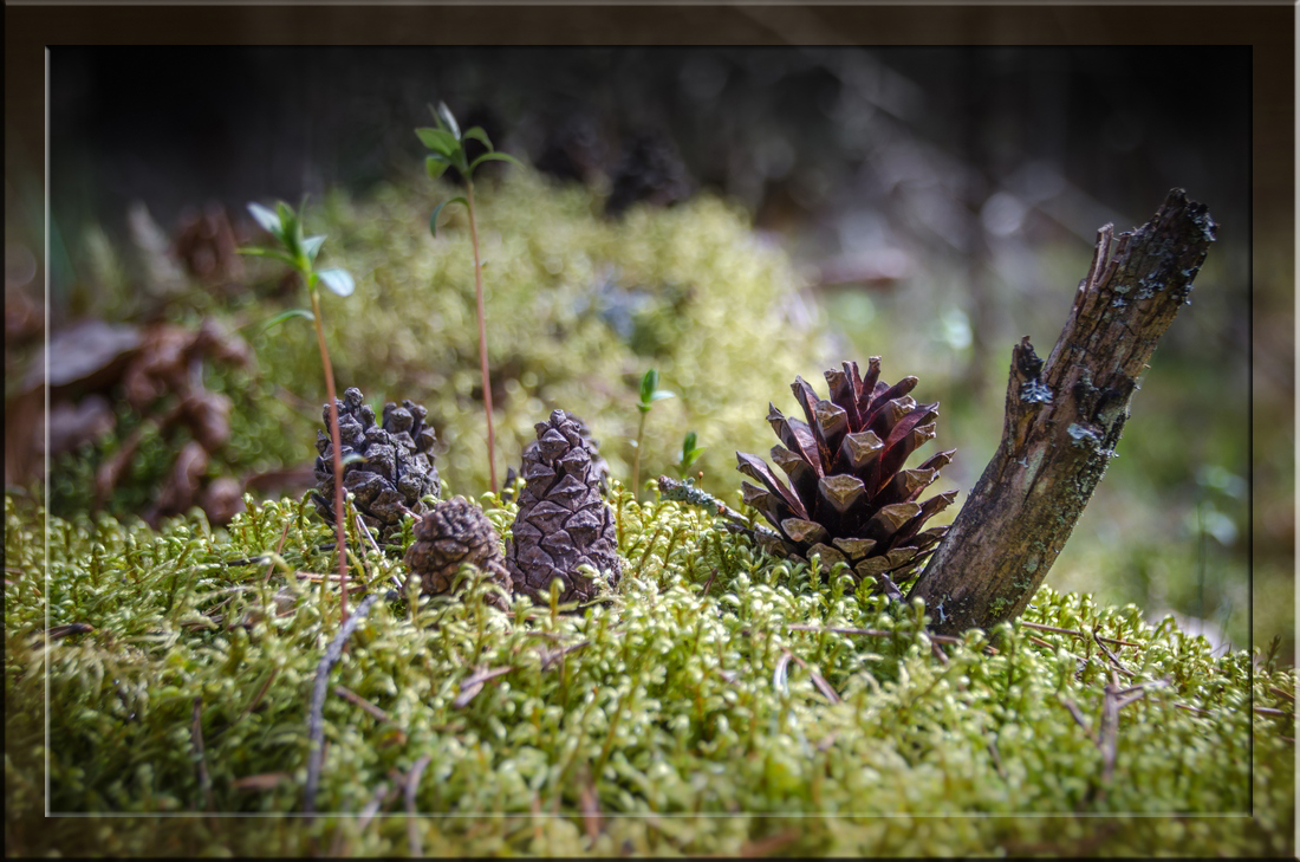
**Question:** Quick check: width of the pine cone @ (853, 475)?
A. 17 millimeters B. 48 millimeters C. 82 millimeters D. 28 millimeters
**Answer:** B.

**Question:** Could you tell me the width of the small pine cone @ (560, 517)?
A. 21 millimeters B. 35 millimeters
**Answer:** A.

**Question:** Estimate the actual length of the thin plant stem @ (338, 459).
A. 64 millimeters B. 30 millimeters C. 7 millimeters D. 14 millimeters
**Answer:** A.

